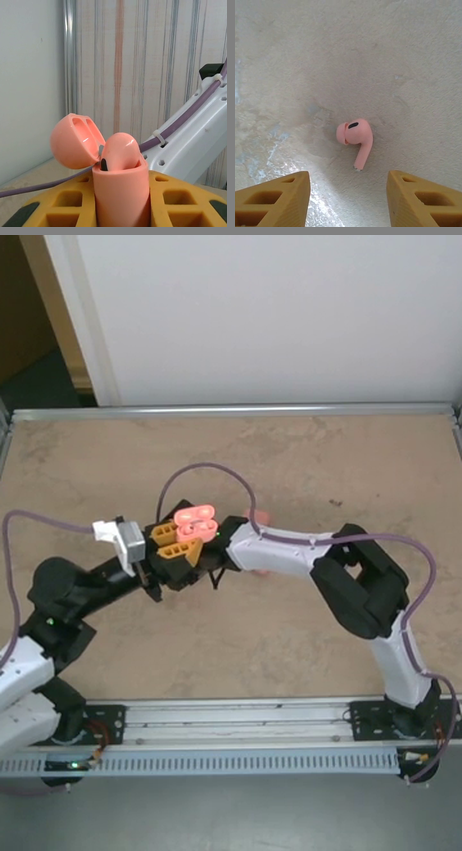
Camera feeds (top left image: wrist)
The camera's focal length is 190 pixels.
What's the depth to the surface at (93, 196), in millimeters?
71 mm
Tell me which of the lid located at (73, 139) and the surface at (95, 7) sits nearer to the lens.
The lid located at (73, 139)
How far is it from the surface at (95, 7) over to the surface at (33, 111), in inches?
21.0 in
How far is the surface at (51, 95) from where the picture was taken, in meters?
0.910 m
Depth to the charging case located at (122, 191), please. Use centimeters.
6.3 cm
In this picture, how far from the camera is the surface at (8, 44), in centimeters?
68.9 cm
